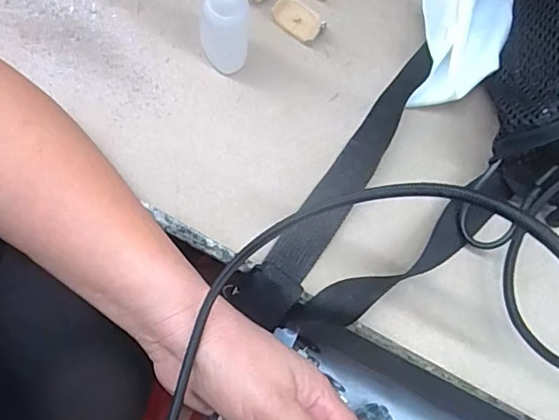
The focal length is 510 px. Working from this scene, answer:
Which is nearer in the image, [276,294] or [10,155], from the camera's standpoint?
[10,155]

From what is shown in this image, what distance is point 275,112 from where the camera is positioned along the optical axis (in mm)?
312

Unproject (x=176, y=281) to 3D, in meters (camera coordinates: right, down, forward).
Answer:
(-0.052, 0.036, 0.252)

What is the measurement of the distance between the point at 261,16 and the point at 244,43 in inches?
1.58

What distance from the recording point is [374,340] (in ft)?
0.96

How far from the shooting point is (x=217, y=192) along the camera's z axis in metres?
0.29

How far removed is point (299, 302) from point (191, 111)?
0.428 feet

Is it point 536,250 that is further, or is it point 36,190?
point 536,250

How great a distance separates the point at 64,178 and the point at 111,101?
0.07 metres

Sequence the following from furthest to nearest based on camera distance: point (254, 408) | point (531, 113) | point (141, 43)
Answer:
point (141, 43)
point (531, 113)
point (254, 408)

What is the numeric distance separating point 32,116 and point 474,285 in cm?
25.8

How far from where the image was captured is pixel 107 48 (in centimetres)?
30.7

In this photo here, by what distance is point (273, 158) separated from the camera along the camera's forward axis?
12.00 inches

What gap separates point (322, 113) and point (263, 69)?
1.82 inches

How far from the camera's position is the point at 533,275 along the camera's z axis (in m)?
0.31

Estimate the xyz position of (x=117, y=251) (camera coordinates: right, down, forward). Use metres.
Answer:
(-0.082, 0.021, 0.247)

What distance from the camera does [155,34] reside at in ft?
1.02

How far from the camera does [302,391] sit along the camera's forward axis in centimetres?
25.4

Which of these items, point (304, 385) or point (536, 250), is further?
point (536, 250)

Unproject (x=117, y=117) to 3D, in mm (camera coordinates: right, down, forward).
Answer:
(-98, -56, 298)

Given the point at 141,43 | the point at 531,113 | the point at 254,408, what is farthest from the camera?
the point at 141,43

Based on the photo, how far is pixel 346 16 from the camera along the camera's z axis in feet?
1.09

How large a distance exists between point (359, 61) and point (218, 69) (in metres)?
0.09
